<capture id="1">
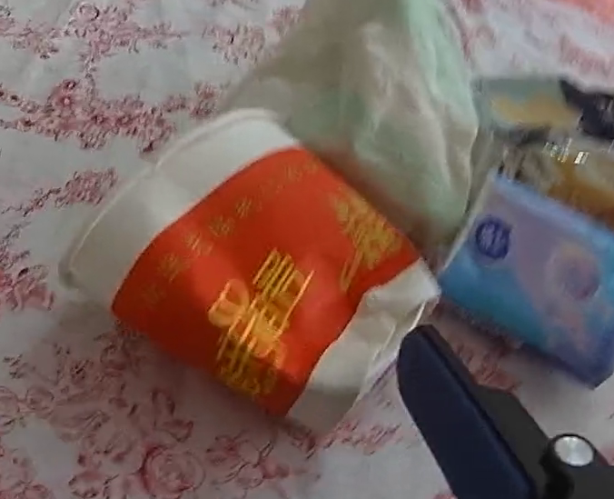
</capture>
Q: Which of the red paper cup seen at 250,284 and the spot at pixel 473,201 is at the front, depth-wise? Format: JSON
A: {"value": "red paper cup seen at 250,284"}
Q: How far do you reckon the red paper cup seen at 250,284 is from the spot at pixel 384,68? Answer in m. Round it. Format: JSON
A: {"value_m": 0.10}
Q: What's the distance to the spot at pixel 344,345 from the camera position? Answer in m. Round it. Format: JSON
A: {"value_m": 0.14}
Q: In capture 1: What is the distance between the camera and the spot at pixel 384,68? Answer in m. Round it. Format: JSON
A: {"value_m": 0.19}
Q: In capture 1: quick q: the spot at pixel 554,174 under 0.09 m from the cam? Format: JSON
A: {"value": false}
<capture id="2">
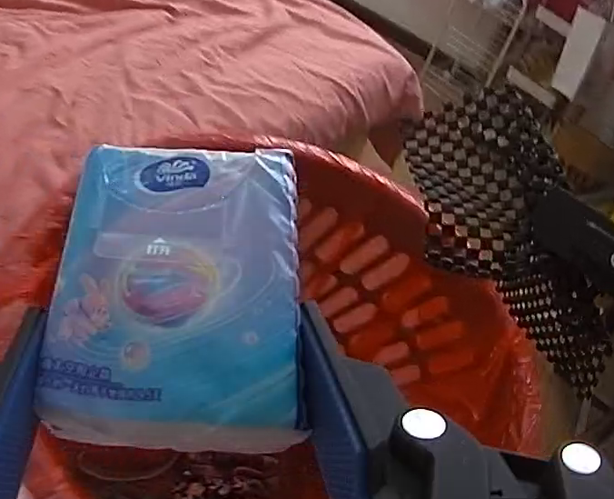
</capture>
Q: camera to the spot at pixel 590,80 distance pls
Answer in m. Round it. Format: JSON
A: {"value_m": 1.58}
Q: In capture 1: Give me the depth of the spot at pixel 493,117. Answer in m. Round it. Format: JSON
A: {"value_m": 0.23}
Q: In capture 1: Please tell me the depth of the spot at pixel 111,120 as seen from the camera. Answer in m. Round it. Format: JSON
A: {"value_m": 0.22}
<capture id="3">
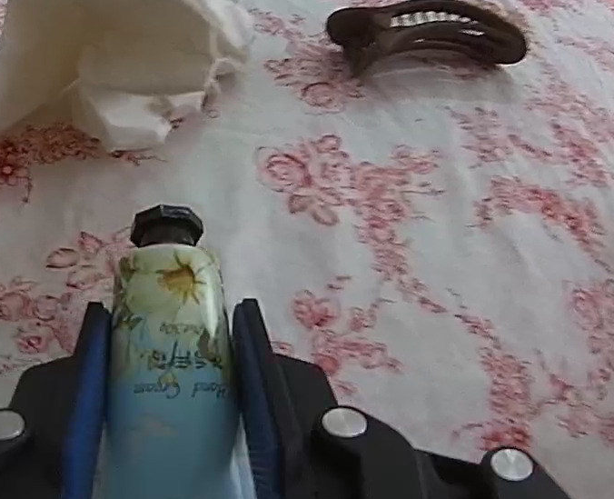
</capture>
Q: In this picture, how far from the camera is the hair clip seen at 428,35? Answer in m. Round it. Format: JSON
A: {"value_m": 0.23}
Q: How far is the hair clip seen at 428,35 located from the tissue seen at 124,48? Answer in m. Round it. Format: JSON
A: {"value_m": 0.15}
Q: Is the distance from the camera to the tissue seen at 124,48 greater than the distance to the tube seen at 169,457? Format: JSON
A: {"value": true}
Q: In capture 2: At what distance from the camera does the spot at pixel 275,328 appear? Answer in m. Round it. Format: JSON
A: {"value_m": 0.11}
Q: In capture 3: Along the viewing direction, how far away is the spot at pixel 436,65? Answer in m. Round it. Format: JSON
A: {"value_m": 0.24}
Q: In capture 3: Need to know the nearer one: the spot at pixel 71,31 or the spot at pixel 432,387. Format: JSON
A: {"value": "spot at pixel 71,31"}
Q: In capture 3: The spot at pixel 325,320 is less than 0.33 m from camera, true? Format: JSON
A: {"value": true}
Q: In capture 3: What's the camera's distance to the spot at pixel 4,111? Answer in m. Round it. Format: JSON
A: {"value_m": 0.13}
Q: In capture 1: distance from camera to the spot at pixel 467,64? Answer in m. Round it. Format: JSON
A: {"value_m": 0.32}
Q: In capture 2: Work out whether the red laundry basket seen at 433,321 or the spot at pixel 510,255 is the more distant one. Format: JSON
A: {"value": "red laundry basket seen at 433,321"}
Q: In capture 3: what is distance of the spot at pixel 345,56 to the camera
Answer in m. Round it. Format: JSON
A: {"value_m": 0.23}
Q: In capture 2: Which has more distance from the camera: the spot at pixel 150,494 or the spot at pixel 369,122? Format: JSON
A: {"value": "spot at pixel 369,122"}
